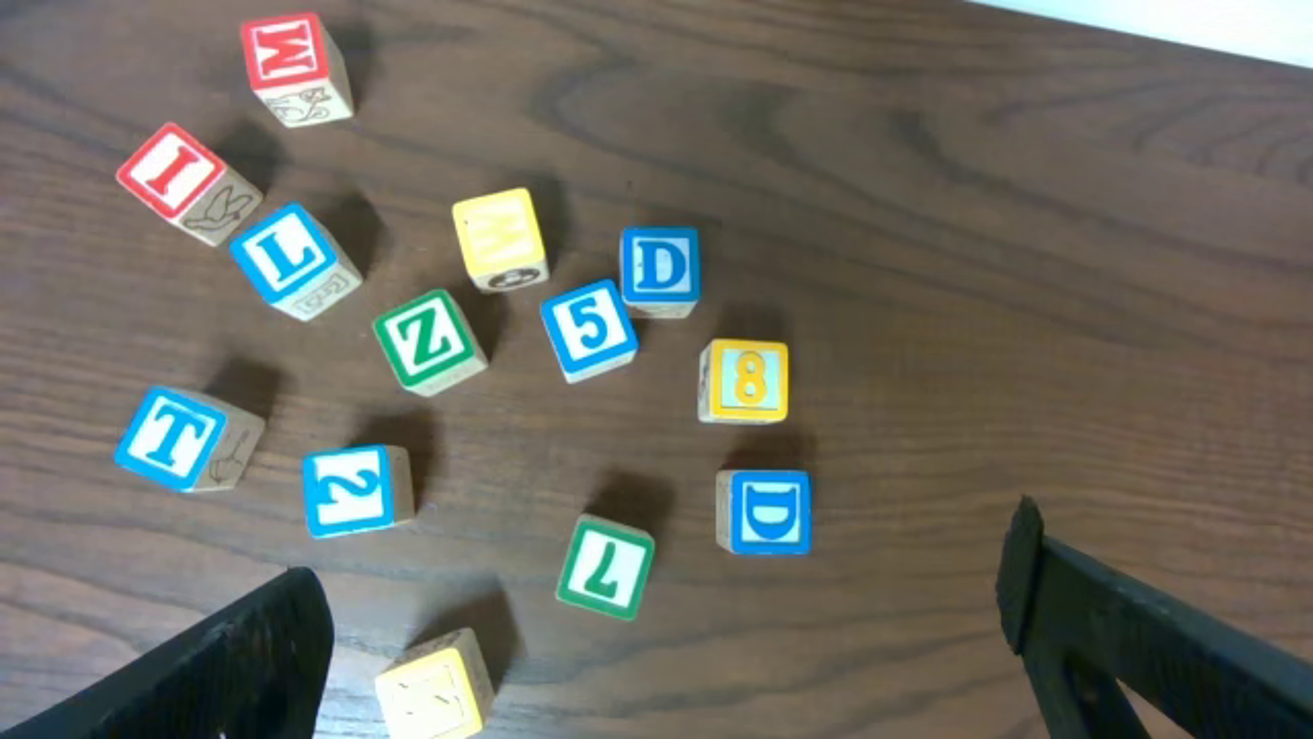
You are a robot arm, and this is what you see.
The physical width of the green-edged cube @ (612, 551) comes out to 1.2 in.
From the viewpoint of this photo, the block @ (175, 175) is 9.8 in away.
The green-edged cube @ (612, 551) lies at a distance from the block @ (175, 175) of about 8.5 in.
